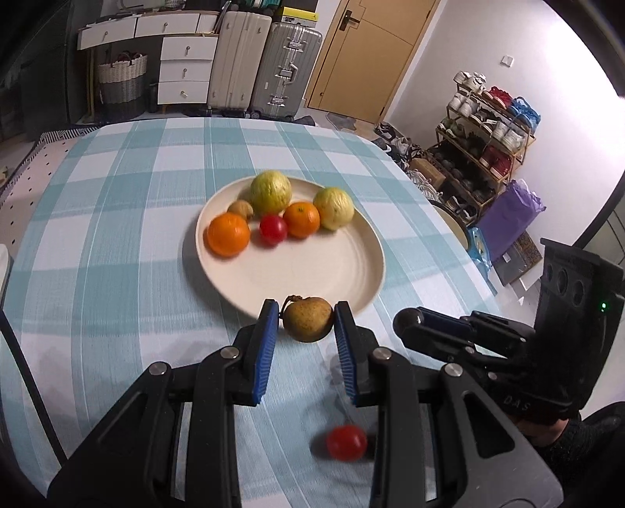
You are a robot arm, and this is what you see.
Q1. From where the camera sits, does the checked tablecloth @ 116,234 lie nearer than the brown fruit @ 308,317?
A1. No

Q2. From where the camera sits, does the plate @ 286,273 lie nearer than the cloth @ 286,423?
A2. No

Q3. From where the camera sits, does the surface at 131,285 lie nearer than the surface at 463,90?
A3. Yes

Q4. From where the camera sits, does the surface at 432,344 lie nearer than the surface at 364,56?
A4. Yes

